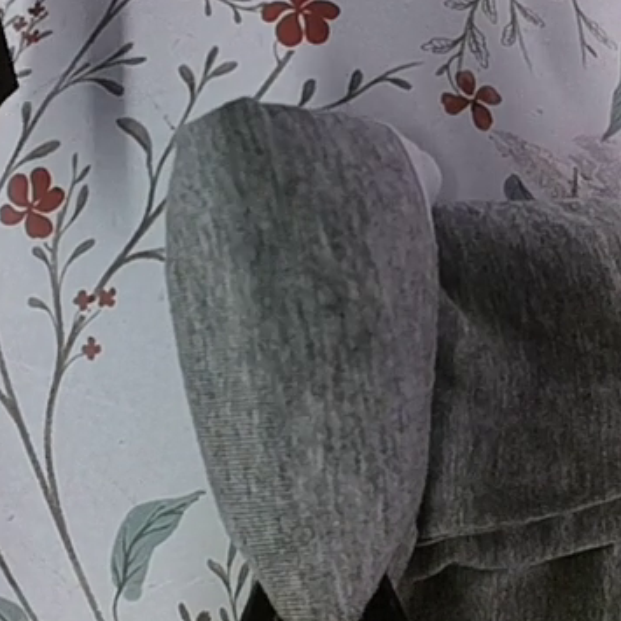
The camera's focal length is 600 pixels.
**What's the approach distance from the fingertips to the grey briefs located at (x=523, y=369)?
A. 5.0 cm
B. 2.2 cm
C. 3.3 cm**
B.

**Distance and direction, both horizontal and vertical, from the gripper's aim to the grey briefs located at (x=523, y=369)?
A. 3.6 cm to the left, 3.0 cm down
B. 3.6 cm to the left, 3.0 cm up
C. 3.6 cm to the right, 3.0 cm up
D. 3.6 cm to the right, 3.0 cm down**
C.

